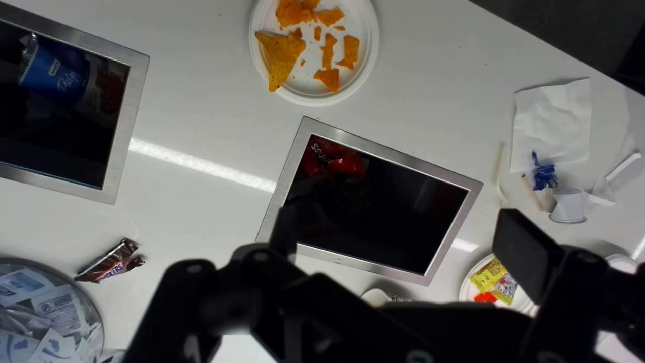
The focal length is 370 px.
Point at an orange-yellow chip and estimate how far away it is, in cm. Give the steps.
Location: (350, 42)
Edges: (345, 66), (354, 36)
Size in the image = sqrt((354 - 345)^2 + (66 - 36)^2) = 31 px
Real size ≈ 3.6 cm
Depth = focal length * real size / size in the image = 370 * 3.6 / 31 = 43.0 cm
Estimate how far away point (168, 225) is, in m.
0.483
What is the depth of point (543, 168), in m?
0.551
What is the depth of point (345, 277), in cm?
56.2
